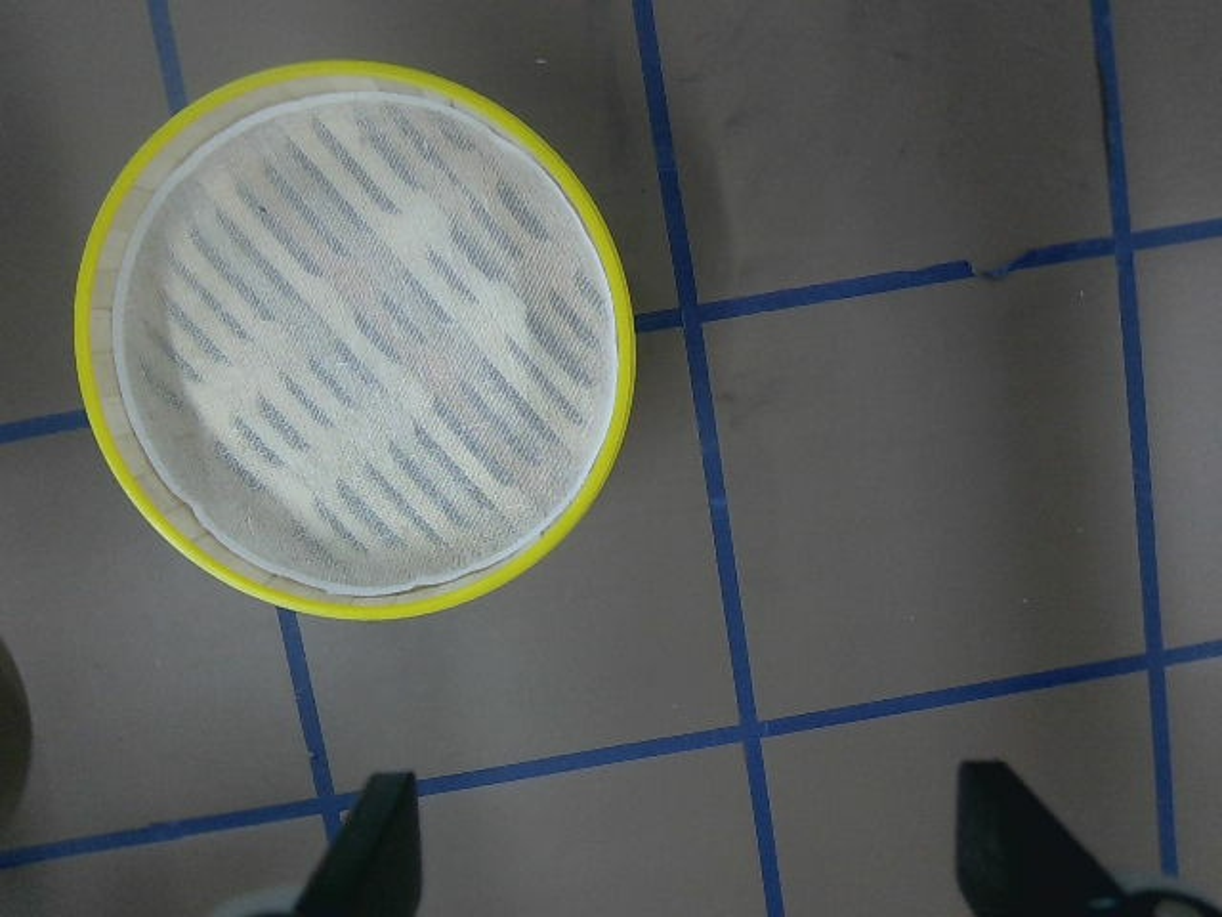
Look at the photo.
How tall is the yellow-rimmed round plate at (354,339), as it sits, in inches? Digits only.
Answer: 4.5
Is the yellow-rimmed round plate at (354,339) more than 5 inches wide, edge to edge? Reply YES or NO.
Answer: YES
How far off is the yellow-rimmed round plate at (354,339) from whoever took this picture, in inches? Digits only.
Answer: 15.4
